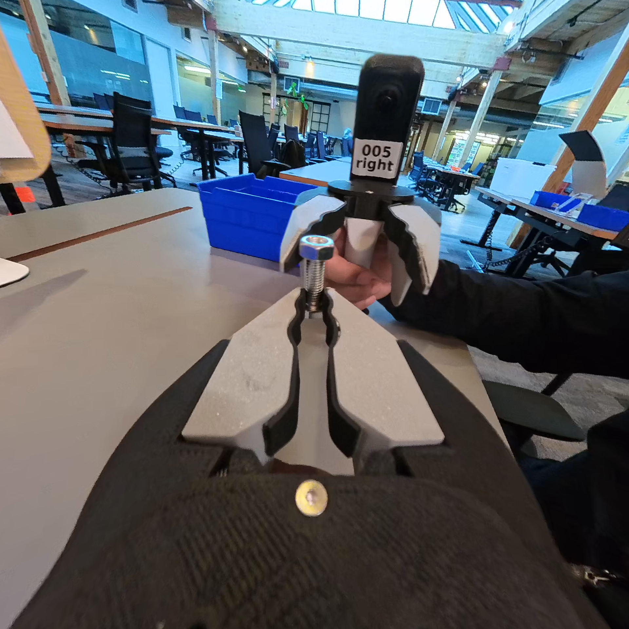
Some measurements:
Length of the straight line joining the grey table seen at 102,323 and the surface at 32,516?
17.5 cm
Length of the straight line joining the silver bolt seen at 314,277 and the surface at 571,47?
794.3 cm
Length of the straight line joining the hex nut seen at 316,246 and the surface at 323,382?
15.7 cm
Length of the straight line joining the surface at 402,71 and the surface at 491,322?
26.3 cm
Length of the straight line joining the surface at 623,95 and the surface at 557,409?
633.7 cm
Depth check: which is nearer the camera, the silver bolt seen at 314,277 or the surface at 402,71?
the silver bolt seen at 314,277
